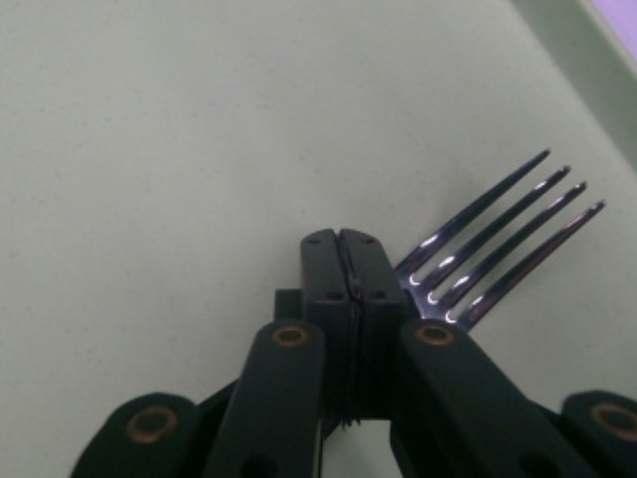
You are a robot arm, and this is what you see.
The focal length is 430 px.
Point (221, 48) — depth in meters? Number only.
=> 0.122
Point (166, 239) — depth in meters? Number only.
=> 0.114
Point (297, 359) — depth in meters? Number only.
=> 0.065
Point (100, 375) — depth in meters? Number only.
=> 0.108
